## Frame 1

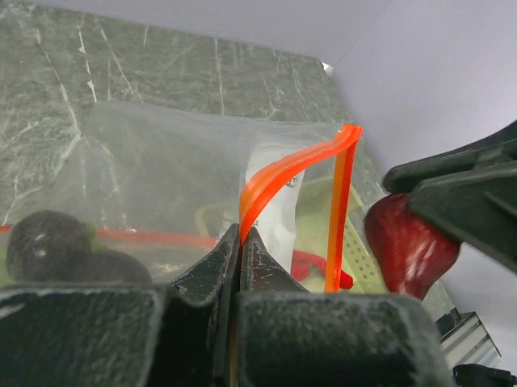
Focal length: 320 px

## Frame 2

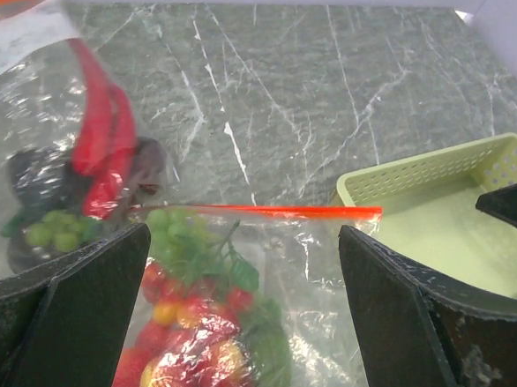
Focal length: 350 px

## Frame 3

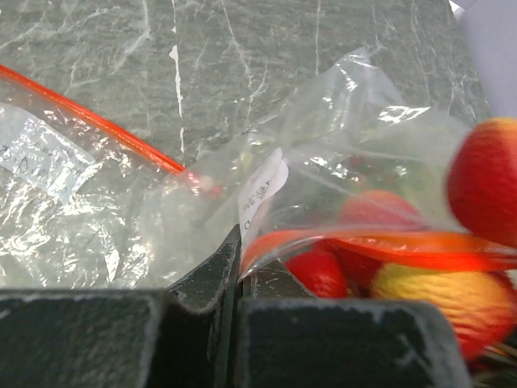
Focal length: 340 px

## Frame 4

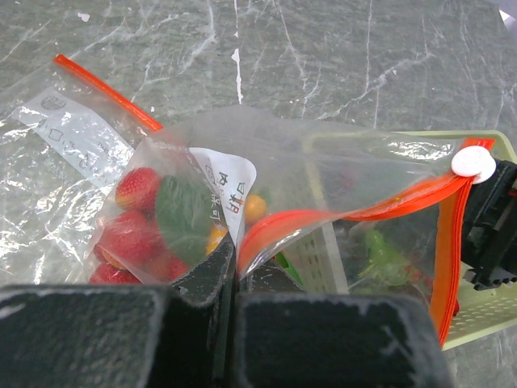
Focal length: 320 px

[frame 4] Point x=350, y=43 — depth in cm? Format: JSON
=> {"value_cm": 48.5}
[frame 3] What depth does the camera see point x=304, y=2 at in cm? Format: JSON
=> {"value_cm": 53.9}
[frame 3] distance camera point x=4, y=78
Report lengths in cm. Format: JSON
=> {"value_cm": 32.4}
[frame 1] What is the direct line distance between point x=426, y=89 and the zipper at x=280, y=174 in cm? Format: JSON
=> {"value_cm": 71.5}
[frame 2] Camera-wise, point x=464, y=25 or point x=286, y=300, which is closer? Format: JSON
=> {"value": "point x=286, y=300"}
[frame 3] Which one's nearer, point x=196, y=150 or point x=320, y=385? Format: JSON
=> {"value": "point x=320, y=385"}
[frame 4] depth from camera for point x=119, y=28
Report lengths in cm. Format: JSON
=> {"value_cm": 36.3}
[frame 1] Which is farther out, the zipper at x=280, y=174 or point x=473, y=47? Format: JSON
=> {"value": "point x=473, y=47"}
